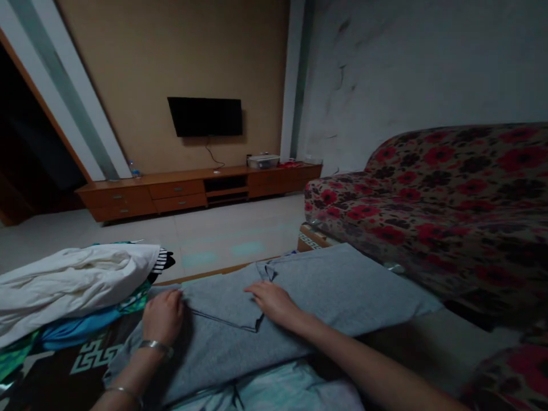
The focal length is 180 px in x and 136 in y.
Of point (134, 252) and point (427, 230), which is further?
point (427, 230)

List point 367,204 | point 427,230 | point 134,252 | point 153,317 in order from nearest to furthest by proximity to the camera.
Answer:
1. point 153,317
2. point 134,252
3. point 427,230
4. point 367,204

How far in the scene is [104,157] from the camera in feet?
4.727

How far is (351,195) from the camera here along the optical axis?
1337mm

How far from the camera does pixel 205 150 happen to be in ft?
6.508

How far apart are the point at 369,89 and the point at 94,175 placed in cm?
270.7

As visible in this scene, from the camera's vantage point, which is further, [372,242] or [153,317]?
[372,242]

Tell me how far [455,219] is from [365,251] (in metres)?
0.470

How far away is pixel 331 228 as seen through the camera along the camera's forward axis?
4.395 feet

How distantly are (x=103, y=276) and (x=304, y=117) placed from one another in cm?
267.2

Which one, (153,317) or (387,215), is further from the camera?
(387,215)

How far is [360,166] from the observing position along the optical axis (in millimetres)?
2087

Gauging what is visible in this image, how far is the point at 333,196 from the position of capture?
1249 millimetres

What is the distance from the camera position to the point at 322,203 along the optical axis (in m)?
1.334

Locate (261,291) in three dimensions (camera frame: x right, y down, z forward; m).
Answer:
(-0.027, 0.242, 0.367)

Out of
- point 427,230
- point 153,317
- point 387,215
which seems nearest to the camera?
point 153,317

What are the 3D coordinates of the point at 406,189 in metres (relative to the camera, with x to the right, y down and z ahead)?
(0.902, -0.140, 1.420)

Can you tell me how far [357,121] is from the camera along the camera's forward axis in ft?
6.395

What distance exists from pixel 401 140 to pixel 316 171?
45.90 inches

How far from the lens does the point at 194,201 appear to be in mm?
1793

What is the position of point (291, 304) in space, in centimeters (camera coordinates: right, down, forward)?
(3.2, 24.9, 33.5)

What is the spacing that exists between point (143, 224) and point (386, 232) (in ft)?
6.723

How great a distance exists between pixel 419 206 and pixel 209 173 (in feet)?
5.857
